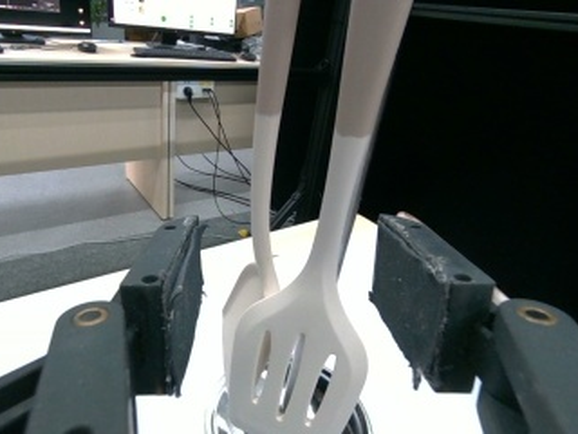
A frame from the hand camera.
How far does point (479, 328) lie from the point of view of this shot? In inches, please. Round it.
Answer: 3 in
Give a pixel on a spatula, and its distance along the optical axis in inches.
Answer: (300, 357), 9 in
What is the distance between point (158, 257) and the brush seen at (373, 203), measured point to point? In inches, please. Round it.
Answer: I don't see the brush anywhere in the frame.
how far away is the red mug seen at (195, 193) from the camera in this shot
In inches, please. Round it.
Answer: This image doesn't seem to have a red mug in it.
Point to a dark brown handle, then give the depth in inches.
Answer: I can't answer that: there isn't a dark brown handle in the photo.
